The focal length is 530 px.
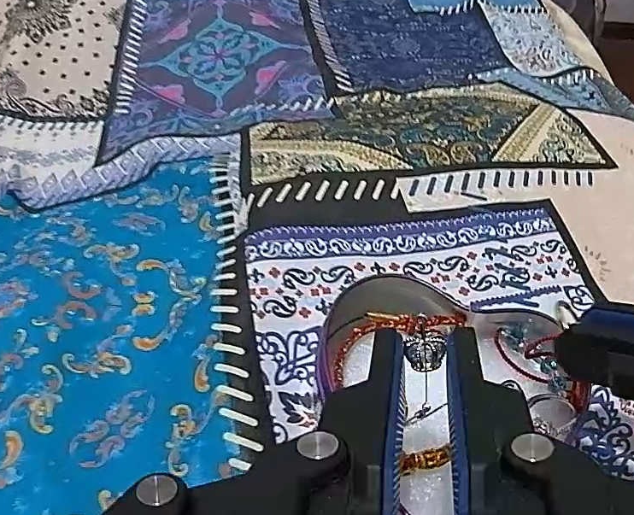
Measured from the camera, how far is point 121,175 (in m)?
0.364

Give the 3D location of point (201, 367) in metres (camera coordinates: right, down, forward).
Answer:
(-0.049, 0.046, 0.214)

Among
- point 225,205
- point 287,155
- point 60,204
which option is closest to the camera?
point 225,205

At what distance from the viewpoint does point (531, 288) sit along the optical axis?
241 mm

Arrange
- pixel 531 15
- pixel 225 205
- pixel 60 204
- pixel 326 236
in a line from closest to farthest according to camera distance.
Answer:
pixel 326 236, pixel 225 205, pixel 60 204, pixel 531 15

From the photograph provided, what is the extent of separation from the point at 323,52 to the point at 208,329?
35.9 centimetres

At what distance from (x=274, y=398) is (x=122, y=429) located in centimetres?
6.8

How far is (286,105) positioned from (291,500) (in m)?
0.397

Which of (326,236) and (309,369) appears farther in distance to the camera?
(326,236)

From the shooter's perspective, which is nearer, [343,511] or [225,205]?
[343,511]

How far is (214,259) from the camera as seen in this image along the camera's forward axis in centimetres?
26.3

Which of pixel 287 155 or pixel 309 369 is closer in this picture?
pixel 309 369

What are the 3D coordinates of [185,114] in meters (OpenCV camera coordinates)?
(-0.111, -0.114, 0.414)

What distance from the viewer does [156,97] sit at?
1.450 ft

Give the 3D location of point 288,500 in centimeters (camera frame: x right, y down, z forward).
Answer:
(-0.6, 3.6, 7.3)

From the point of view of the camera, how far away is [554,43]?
0.517 metres

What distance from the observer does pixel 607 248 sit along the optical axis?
0.854ft

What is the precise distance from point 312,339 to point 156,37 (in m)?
0.403

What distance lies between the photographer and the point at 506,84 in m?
0.446

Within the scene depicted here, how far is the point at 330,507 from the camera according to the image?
0.243 feet

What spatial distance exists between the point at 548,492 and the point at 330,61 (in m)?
0.471

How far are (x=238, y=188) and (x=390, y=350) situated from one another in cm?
19.3

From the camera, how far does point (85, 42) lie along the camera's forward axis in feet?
1.520
